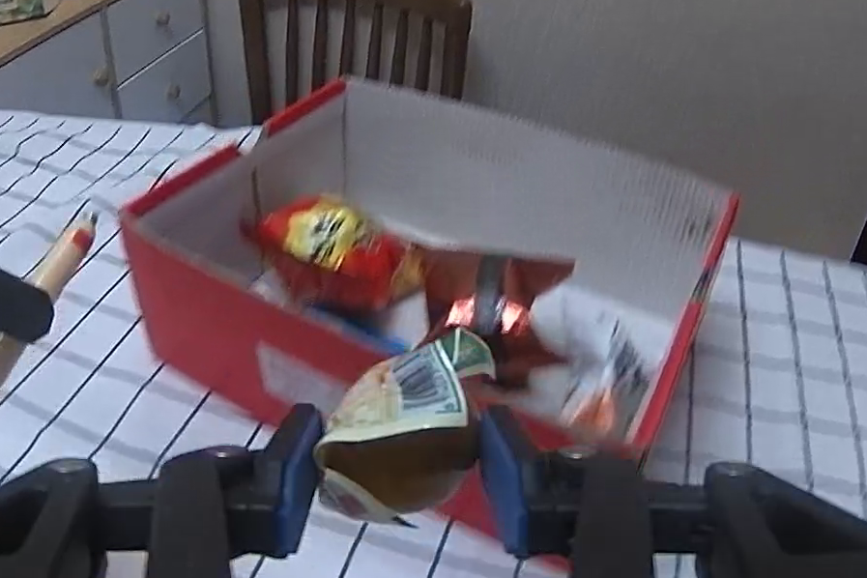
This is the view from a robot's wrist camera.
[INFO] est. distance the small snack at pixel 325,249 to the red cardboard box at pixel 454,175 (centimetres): 11.2
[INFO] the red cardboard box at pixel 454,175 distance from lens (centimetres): 48.5
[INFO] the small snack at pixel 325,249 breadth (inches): 2.6
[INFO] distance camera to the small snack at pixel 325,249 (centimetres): 42.6
